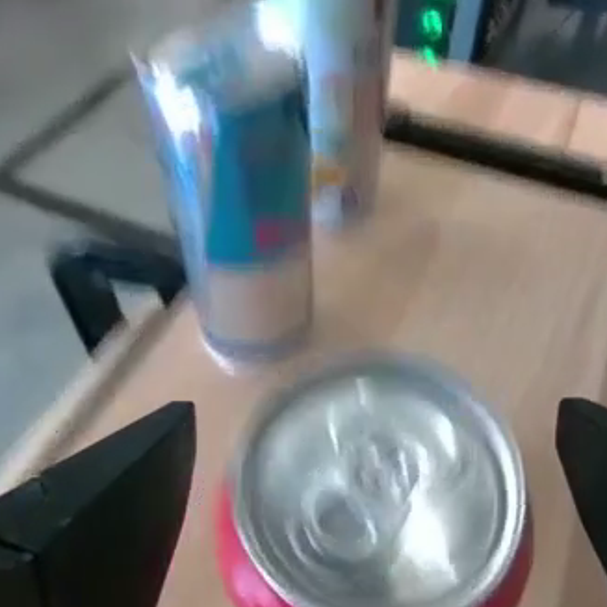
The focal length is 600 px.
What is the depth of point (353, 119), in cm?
25.0
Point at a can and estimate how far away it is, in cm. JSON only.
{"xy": [221, 78], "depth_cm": 16.3}
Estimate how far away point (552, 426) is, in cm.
23.1
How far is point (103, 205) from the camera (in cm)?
161.0
